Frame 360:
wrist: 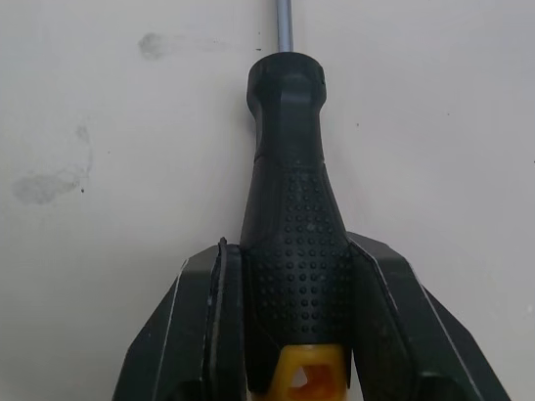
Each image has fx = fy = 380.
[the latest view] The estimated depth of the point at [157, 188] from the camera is 9.6cm.
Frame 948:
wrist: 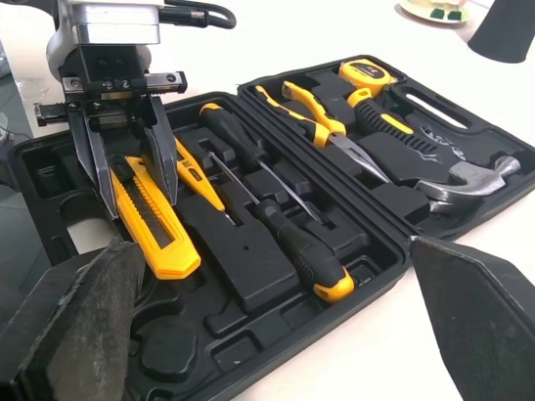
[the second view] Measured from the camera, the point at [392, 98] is 38.6cm away.
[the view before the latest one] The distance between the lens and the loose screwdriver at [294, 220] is 8.1cm.
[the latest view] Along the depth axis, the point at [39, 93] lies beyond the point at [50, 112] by 12.5cm.
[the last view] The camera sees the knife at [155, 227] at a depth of 22.1cm.
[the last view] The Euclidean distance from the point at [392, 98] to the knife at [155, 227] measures 27.6cm.
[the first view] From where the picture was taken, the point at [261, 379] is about 7.6cm away.
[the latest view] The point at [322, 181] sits 28.5cm from the camera.
